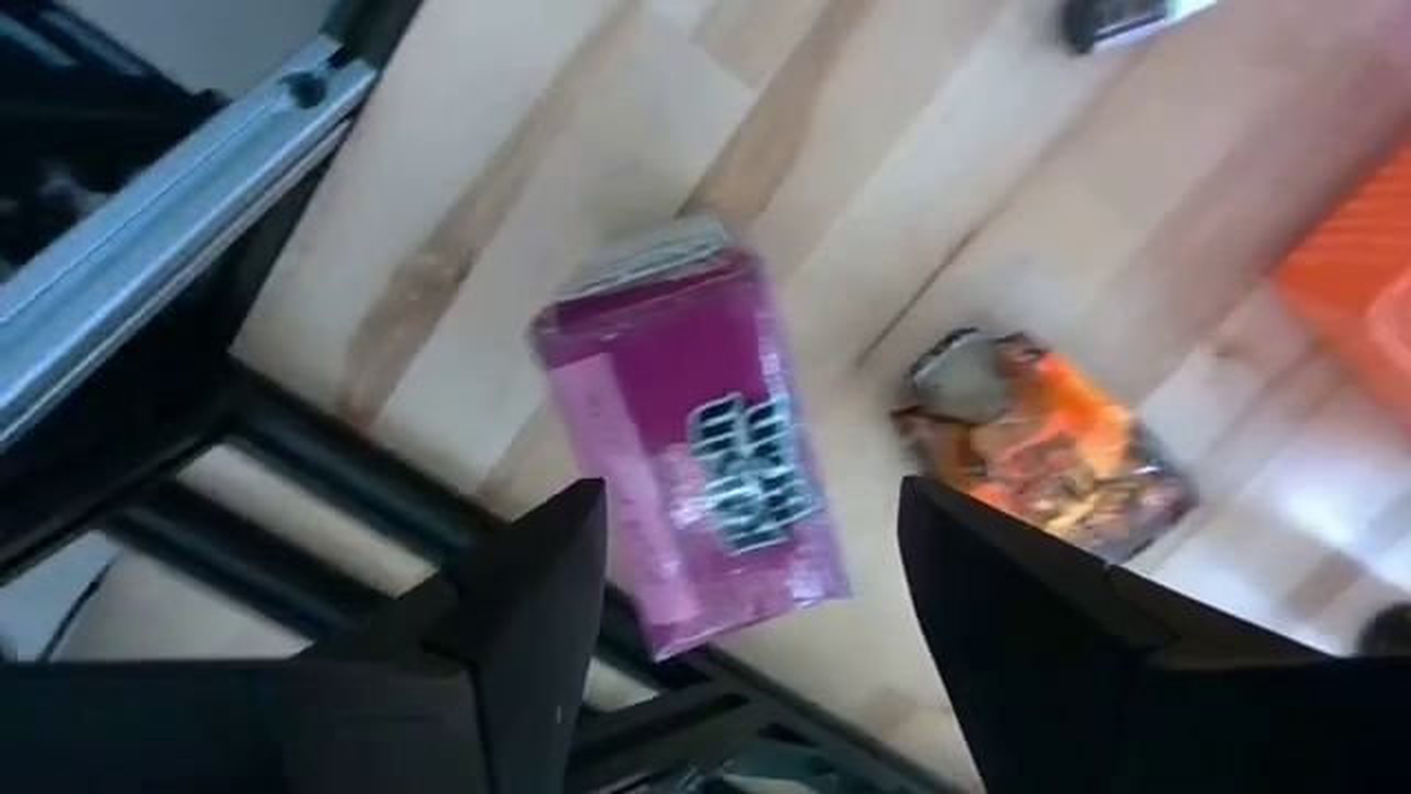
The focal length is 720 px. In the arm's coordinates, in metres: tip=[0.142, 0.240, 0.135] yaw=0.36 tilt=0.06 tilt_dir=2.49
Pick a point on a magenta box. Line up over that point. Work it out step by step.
Magenta box: at (691, 431)
Spot straight below the gripper: (765, 469)
Gap right in the image ≈ -0.013 m
Gap up in the image ≈ 0.007 m
Image right, in the arm's axes = (cos(yaw), sin(yaw)) = (cos(0.36), sin(0.36)) = (0.936, 0.352)
Image up, in the arm's axes = (-sin(yaw), cos(yaw)) = (-0.352, 0.936)
Move = gap right · image right + gap up · image up = -0.013 · (0.936, 0.352) + 0.007 · (-0.352, 0.936) = (-0.015, 0.002) m
Goal = tip + move = (0.142, 0.240) + (-0.015, 0.002) = (0.127, 0.242) m
Distance to move = √((-0.015)² + 0.002²) = 0.015 m
Lined up to begin with (within 0.02 m)? 0.015 < 0.02, so yes
